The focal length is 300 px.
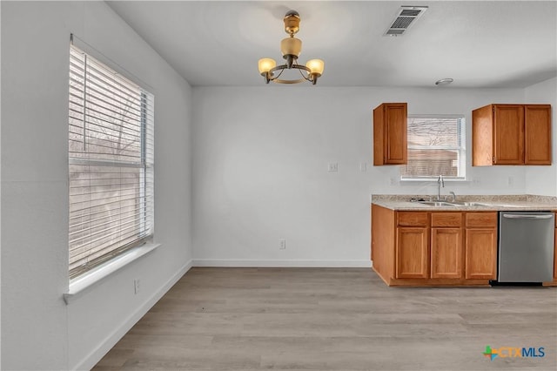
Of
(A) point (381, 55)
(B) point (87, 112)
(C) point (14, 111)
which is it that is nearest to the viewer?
(C) point (14, 111)

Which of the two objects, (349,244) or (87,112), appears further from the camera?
(349,244)

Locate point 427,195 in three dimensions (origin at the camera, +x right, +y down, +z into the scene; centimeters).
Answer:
(215, 14, 427)

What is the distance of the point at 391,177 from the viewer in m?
4.32

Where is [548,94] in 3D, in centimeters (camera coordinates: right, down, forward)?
(360, -121, 395)

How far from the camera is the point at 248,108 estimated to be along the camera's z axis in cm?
430

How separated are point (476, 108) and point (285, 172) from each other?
9.60ft

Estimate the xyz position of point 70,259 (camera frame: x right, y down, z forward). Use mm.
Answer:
(-1337, 474, 1907)

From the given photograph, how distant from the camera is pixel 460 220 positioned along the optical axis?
352cm

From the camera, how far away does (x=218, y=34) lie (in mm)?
2674

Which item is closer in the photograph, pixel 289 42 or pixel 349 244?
pixel 289 42

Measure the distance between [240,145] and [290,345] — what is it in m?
2.80

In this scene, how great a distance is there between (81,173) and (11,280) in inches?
31.4

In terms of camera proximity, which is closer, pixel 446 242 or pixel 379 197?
pixel 446 242

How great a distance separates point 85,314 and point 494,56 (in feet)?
14.3

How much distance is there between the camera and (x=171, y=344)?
7.56 feet

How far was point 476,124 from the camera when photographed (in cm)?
421

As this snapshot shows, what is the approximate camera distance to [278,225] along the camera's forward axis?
433 cm

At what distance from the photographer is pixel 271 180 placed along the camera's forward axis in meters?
4.32

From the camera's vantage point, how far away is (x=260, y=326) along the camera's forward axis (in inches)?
102

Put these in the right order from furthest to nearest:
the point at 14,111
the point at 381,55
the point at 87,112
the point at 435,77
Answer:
the point at 435,77 → the point at 381,55 → the point at 87,112 → the point at 14,111

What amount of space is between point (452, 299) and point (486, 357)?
1.11 m

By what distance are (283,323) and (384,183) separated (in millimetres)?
2589
